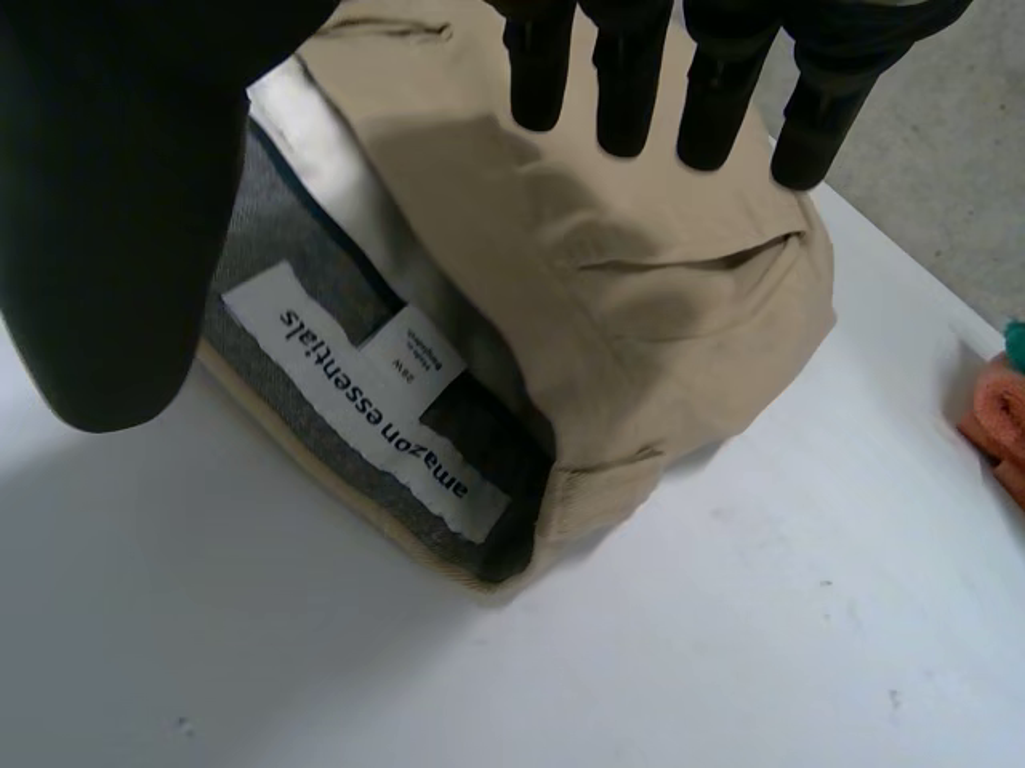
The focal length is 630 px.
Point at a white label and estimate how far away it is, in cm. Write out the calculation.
Pixel: (414, 359)
Edge pixels: (383, 326), (441, 392)
Apparent size = √((441 - 383)² + (392 - 326)²) = 88 px
True size ≈ 2.3 cm
Distance = focal length · true size / apparent size = 630 · 2.3 / 88 = 16.5 cm
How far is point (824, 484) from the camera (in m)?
0.238
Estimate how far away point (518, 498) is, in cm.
15.7
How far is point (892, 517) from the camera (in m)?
0.249
